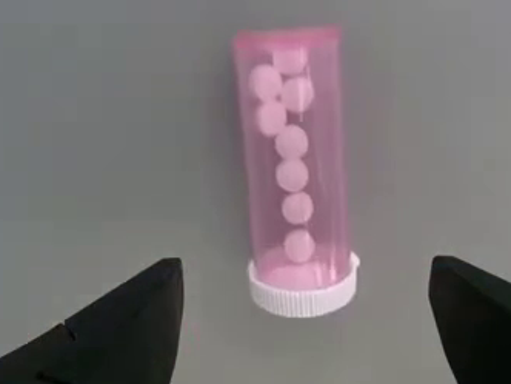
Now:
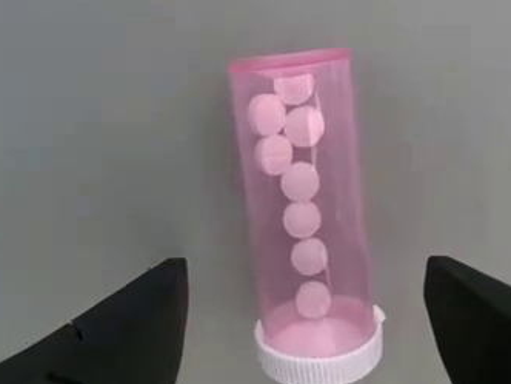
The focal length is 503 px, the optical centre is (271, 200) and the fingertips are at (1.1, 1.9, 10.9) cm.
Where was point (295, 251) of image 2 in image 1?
[285, 202]
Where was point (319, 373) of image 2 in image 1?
[301, 304]
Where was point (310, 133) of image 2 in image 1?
[302, 101]
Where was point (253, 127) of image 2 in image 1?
[253, 93]
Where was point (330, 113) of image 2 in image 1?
[320, 85]
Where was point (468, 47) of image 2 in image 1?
[452, 30]
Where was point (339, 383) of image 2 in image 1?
[318, 312]
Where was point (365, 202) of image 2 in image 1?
[350, 165]
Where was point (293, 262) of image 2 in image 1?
[283, 213]
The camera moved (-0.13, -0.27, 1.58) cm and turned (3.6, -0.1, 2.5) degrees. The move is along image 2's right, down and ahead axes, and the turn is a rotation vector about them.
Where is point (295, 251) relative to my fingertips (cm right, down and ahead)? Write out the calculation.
In image 1: (285, 202)
Lens distortion: small
With the camera's turn undone = (285, 202) rotated by (-3.6, 0.1, -2.5) degrees = (287, 233)
Shift in y = 233 - 251 = -18 px
Pixels from centre = 233 - 200 = 33 px
Depth = (focal length * move down - pixels from centre * move ahead) / shift = (503 * (-0.27) - 33 * 1.58) / (-18) = (-135.81 - 52.14) / (-18) = -187.95 / (-18) = 10.4 cm
Right of the camera = (x - centre x) * depth / focal length = (295 - 271) * 10.4 / 503 = 0.5 cm
Down from the camera = (y - centre y) * depth / focal length = (251 - 200) * 10.4 / 503 = 1.1 cm
Offset = (right, down, depth) - fingertips = (0.5, 1.1, 10.4) - (1.1, 1.9, 10.9) = (-0.6, -0.8, -0.5) cm
Between the fingers? yes
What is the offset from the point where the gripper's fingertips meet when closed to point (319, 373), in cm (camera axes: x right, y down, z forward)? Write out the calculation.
In image 1: (301, 304)
Lens distortion: small
With the camera's turn undone = (301, 304) rotated by (-3.6, 0.1, -2.5) degrees = (308, 336)
Shift in y = 336 - 373 = -37 px
Pixels from centre = 336 - 200 = 136 px
Depth = (focal length * move down - pixels from centre * move ahead) / shift = (503 * (-0.27) - 136 * 1.58) / (-37) = (-135.81 - 214.88) / (-37) = -350.69 / (-37) = 9.5 cm
Right of the camera = (x - centre x) * depth / focal length = (319 - 271) * 9.5 / 503 = 0.9 cm
Down from the camera = (y - centre y) * depth / focal length = (373 - 200) * 9.5 / 503 = 3.3 cm
Offset = (right, down, depth) - fingertips = (0.9, 3.3, 9.5) - (1.1, 1.9, 10.9) = (-0.2, 1.4, -1.4) cm
Between the fingers? yes
